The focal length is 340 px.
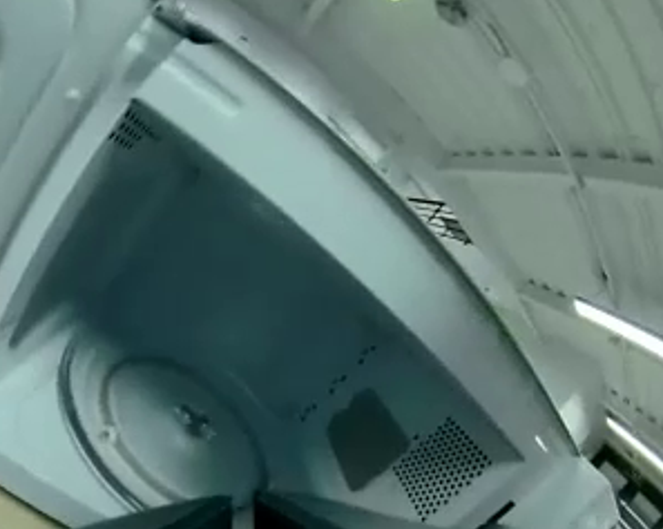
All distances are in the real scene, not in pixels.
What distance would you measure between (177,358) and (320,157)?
0.293 meters

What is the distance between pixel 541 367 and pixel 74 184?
17.693 ft

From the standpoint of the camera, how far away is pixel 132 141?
0.136 m

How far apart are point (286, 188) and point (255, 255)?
0.810 feet

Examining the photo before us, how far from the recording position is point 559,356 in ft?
14.016

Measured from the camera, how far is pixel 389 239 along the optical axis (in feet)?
0.427

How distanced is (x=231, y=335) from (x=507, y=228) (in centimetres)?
407.8

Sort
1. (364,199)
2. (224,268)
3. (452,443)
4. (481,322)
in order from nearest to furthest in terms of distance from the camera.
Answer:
(364,199)
(481,322)
(452,443)
(224,268)

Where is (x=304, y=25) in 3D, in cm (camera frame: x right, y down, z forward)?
(-14.5, -221.8, 292.2)

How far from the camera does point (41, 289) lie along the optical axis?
5.41 inches

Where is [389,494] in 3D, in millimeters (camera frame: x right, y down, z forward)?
(54, 177, 233)

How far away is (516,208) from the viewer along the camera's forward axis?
339.0 cm

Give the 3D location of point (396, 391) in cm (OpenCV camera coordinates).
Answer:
(6.6, 11.9, 31.4)

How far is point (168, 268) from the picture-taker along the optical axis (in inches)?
13.06

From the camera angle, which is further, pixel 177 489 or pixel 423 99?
pixel 423 99

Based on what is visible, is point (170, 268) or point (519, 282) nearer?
point (170, 268)

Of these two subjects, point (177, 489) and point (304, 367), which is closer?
point (177, 489)

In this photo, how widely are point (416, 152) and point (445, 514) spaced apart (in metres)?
3.621

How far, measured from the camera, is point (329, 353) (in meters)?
0.391

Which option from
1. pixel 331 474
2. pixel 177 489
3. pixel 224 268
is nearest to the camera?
pixel 177 489

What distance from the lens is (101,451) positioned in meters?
0.151

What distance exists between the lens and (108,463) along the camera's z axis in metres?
0.149

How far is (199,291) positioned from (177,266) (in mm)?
36
